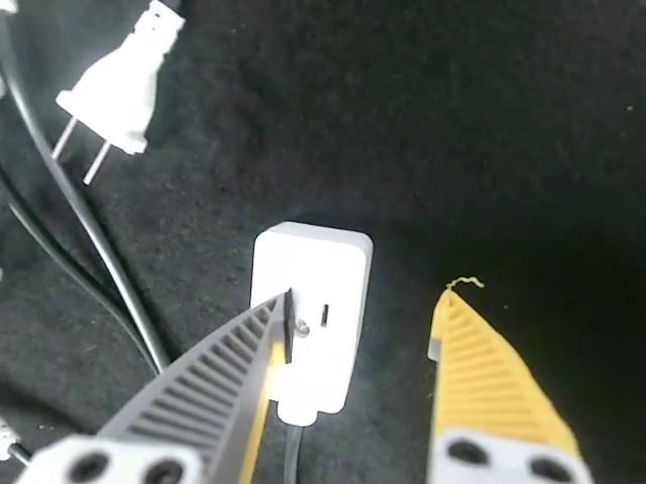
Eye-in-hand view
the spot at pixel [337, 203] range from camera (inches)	5.4
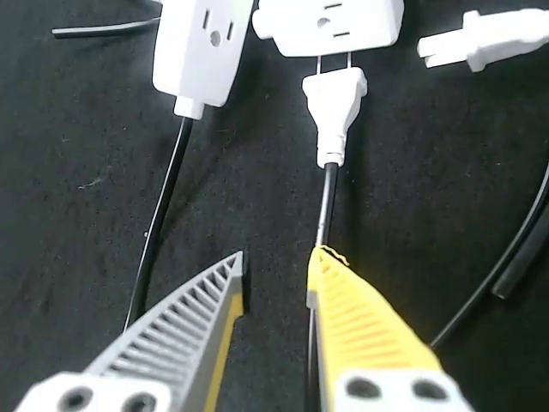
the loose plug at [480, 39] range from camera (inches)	5.0
